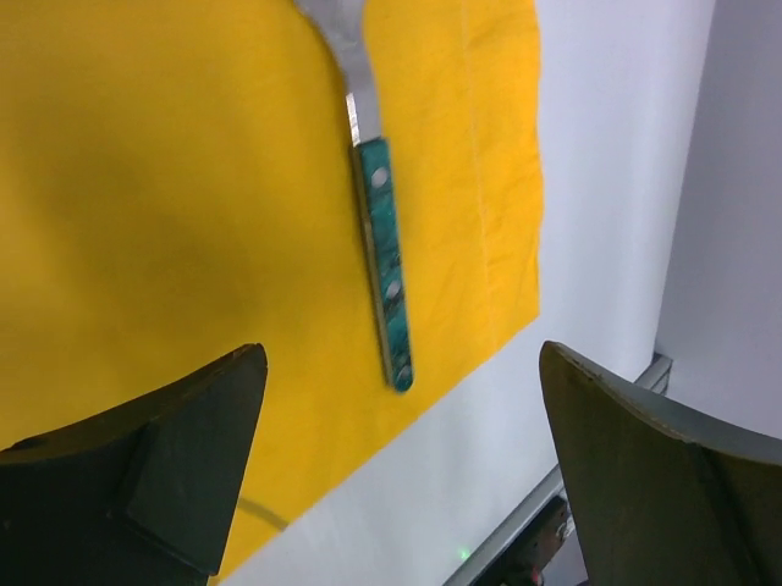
Q1. Is the yellow placemat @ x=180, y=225 inside 200 mm of the manipulator's finger tips?
A: No
B: Yes
A1. B

Q2. By how much, and which way, is the glossy marbled green handle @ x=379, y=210 off to the side of the gripper?
A2. left by 8 mm

Q3. What is the forward (approach-axis) distance from the jaw tips to the glossy marbled green handle?
A: 195 mm
B: 80 mm
C: 51 mm
D: 125 mm
A3. C

